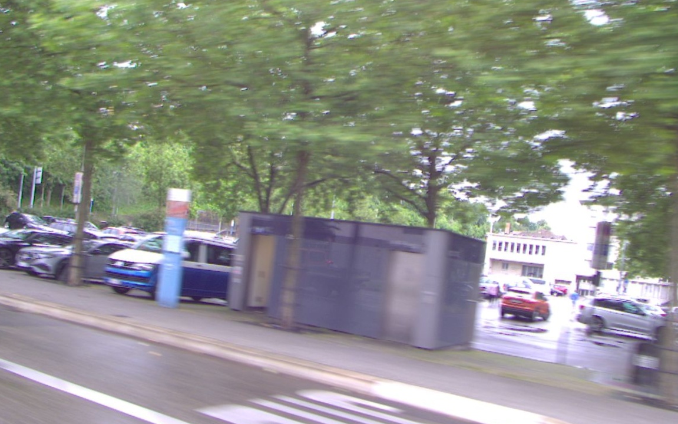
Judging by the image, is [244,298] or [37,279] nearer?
[244,298]

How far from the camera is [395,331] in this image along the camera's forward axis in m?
13.4

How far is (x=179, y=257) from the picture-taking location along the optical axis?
14.2 meters

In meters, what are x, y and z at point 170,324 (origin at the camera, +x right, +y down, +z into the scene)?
(-3.14, 2.03, 10.81)

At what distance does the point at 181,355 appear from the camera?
8.62 meters

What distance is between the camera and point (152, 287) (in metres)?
15.6

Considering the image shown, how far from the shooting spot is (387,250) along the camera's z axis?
13429mm

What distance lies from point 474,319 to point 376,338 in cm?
315

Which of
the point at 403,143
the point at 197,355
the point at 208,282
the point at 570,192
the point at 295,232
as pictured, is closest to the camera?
the point at 197,355

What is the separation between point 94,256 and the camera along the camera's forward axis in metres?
19.3

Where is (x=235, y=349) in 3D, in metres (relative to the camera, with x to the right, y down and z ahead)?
(-1.60, 2.03, 8.85)

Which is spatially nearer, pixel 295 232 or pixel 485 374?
pixel 485 374

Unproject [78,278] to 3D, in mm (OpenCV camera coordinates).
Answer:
(-7657, 1888, 17231)

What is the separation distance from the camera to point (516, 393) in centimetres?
797

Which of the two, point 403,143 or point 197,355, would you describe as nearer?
point 197,355

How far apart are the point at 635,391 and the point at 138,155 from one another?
51.0 meters

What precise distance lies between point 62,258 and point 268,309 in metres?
7.55

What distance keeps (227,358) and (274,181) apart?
60.1 ft

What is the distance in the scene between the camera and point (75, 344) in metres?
8.53

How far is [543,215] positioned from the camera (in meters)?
10.7

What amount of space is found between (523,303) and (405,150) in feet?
69.1

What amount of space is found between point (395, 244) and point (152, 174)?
52150 mm

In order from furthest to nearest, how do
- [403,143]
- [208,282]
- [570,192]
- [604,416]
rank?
[208,282]
[570,192]
[403,143]
[604,416]
